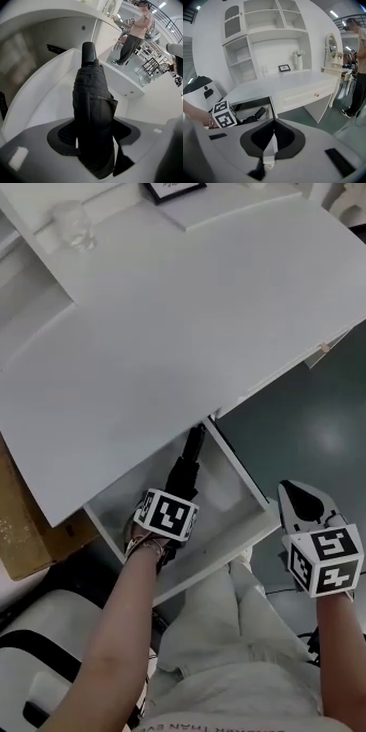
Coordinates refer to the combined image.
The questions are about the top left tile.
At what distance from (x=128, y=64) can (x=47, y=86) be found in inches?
85.23

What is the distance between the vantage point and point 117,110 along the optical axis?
0.173 m

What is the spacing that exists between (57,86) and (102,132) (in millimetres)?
188

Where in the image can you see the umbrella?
(91, 104)

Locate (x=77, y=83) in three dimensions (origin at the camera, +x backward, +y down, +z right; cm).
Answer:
(-7.8, -1.2, -2.0)

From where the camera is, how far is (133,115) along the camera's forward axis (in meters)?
0.140

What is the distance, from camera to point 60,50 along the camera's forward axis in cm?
20.1

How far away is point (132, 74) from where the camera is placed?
1.294m

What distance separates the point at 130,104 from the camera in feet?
0.575

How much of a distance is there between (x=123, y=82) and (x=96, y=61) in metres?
0.111

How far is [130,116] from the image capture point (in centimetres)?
15.0

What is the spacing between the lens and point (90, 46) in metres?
0.103

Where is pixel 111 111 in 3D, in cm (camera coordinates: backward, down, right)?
(-8.4, 3.4, 3.4)

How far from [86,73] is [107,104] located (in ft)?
0.187

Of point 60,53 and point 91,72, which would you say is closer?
point 91,72

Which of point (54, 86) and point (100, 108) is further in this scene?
point (54, 86)

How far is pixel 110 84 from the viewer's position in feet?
0.613

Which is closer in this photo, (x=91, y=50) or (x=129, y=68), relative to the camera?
(x=91, y=50)
